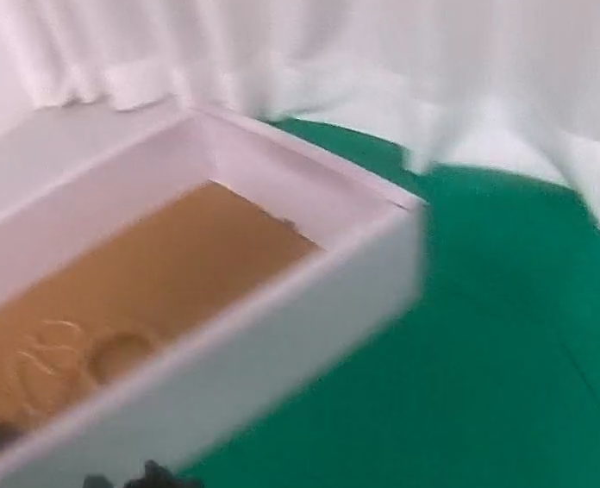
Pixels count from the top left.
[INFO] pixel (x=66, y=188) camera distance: 20.1in
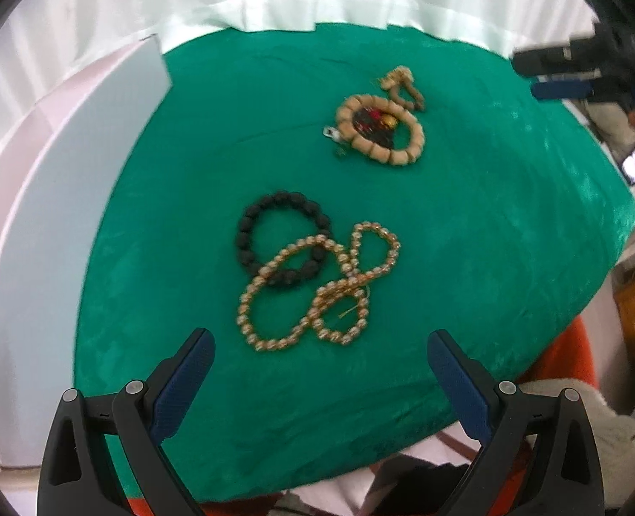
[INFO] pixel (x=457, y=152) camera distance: 8.9in
